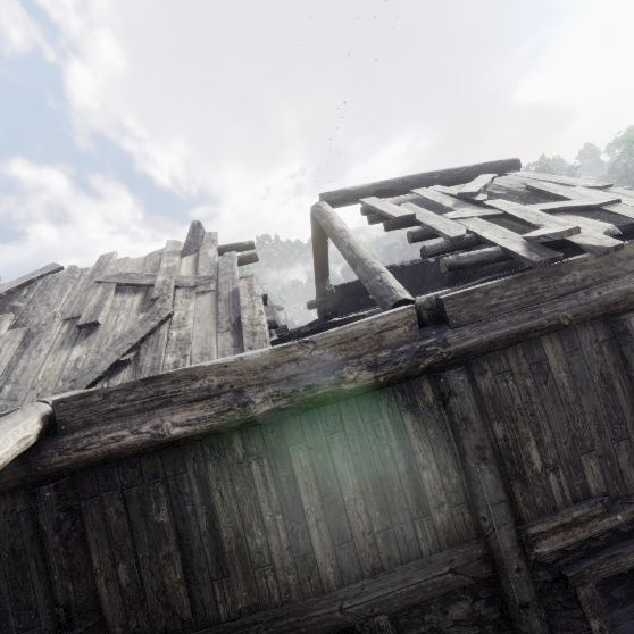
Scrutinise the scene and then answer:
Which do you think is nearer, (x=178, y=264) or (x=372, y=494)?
(x=372, y=494)

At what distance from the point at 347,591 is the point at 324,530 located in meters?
0.72

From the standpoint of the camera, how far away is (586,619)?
14.0 feet

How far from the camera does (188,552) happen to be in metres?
3.99

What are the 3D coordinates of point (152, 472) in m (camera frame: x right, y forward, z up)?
(-1.88, 4.05, -1.78)

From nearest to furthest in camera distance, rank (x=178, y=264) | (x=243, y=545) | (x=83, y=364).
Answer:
(x=243, y=545), (x=83, y=364), (x=178, y=264)

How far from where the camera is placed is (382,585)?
4.10 m

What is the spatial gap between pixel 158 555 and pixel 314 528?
1757 mm

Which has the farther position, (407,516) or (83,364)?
(83,364)

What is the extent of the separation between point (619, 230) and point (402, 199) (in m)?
4.03

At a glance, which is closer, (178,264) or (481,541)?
(481,541)

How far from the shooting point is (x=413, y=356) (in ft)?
14.2

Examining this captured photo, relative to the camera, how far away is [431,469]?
169 inches

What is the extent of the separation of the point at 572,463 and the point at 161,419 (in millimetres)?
4951

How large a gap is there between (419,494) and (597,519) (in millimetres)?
2228

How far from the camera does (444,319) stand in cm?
461

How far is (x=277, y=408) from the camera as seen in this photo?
4.15 metres

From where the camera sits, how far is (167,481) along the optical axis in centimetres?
405

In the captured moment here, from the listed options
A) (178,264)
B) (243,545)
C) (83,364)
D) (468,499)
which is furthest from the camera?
(178,264)

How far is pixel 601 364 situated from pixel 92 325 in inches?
298

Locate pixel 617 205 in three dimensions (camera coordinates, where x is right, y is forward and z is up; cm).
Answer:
(466, 583, 172)

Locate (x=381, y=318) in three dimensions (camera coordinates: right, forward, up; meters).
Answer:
(0.77, 4.44, -0.03)

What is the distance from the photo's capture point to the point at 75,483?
3918mm
